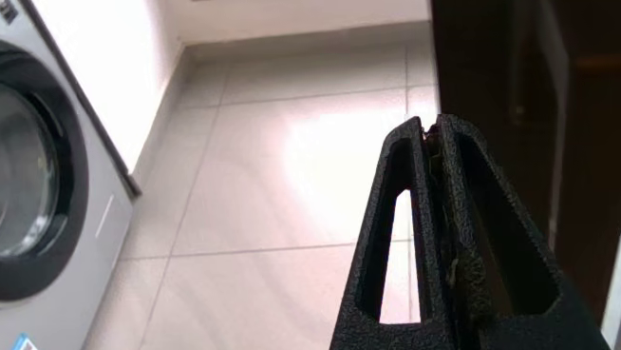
Where along the depth axis is the spot at (254, 281), counting from the camera? Give it in feet. Format: JSON
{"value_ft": 4.3}
I want to know how far the spot at (160, 151) is from the camera. Give it in feet. Format: JSON
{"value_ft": 5.4}
Report the depth value at the spot at (15, 113). Give it in feet. Format: JSON
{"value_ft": 4.1}
Depth reading at the spot at (122, 249)? Give it in feet. Format: JSON
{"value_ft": 4.9}
